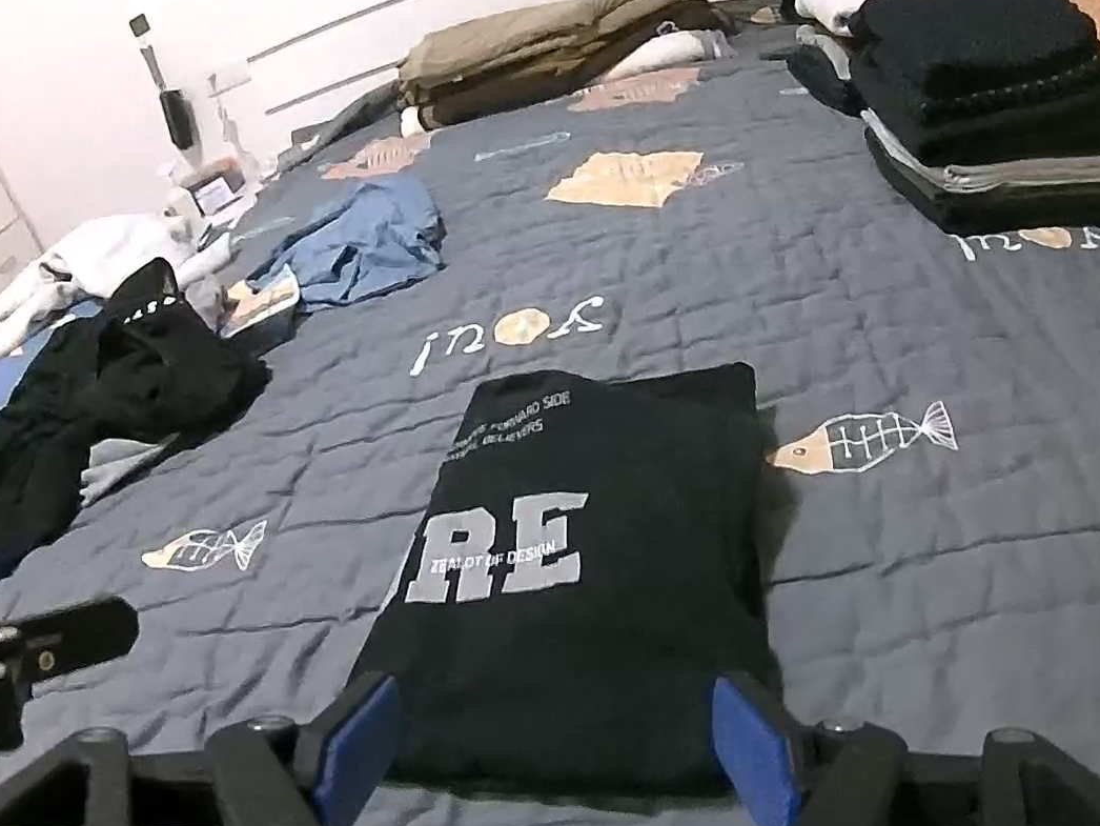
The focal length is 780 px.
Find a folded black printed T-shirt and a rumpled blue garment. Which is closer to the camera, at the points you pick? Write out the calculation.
Folded black printed T-shirt: at (588, 575), depth ≈ 44.5 cm
Rumpled blue garment: at (367, 238), depth ≈ 101.6 cm
Comparison: 44.5 < 101.6
Closer to the camera: folded black printed T-shirt
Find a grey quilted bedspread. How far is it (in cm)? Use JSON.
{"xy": [935, 553], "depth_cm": 42.7}
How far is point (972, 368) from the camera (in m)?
0.535
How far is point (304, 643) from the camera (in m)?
0.532
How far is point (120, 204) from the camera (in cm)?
214.8
